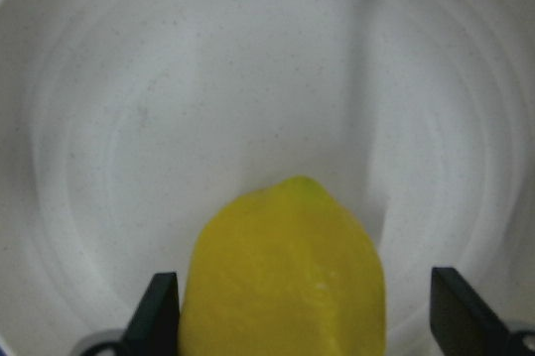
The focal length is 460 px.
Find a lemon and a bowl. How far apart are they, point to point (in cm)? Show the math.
Lemon: pixel (284, 282), depth ≈ 11.5 cm
Bowl: pixel (207, 41), depth ≈ 14.6 cm
Difference in the image plane ≈ 6.9 cm
Depth difference = 14.6 − 11.5 = 3.1 cm
Distance = √(difference in the image plane² + depth difference²) = √(6.9² + 3.1²) = 7.6 cm
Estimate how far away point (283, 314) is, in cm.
11.4
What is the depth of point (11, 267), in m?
0.150
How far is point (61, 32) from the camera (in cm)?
13.7
